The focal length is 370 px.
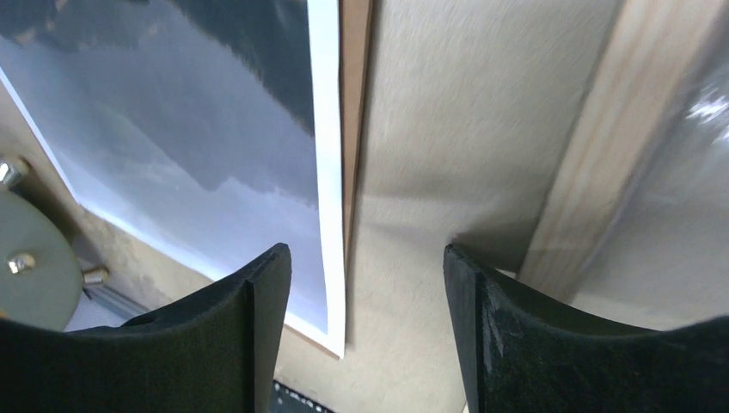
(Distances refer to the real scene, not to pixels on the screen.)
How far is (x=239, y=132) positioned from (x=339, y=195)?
56 millimetres

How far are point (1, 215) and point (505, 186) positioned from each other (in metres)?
0.465

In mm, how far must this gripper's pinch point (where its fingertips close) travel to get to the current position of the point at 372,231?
19

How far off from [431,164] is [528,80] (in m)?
0.042

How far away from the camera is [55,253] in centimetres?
39.9

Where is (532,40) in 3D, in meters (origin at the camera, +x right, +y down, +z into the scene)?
(0.041, -0.044, 0.094)

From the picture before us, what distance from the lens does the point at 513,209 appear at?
0.124 metres

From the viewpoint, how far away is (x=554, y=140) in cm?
10.5

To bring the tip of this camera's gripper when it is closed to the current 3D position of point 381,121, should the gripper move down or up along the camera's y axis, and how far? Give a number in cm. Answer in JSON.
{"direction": "up", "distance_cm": 4.7}

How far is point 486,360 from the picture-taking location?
97mm

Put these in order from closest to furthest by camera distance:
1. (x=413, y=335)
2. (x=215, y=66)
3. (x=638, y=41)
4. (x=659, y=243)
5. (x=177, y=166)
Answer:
(x=638, y=41), (x=659, y=243), (x=215, y=66), (x=413, y=335), (x=177, y=166)

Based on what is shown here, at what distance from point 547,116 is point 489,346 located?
0.064 m

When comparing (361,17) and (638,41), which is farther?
(361,17)

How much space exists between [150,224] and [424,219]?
0.247 metres

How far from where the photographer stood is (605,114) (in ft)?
0.311

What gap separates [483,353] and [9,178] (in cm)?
48.1

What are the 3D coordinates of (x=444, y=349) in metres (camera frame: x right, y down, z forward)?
(0.038, 0.070, 0.191)

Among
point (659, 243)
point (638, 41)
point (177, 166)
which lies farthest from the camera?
point (177, 166)

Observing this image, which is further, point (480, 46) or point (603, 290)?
point (603, 290)

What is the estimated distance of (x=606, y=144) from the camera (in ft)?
0.324

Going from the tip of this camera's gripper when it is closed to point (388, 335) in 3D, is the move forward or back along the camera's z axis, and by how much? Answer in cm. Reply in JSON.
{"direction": "forward", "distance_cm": 6.1}

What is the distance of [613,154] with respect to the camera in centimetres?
9.9

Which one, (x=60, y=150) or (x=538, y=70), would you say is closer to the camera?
(x=538, y=70)

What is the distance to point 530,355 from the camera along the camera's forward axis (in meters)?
0.070

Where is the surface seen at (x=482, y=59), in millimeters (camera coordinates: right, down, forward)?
(31, -42, 102)

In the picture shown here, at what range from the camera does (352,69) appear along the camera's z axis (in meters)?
0.122

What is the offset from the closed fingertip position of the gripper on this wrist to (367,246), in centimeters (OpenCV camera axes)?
(0.0, 0.1, 2.5)
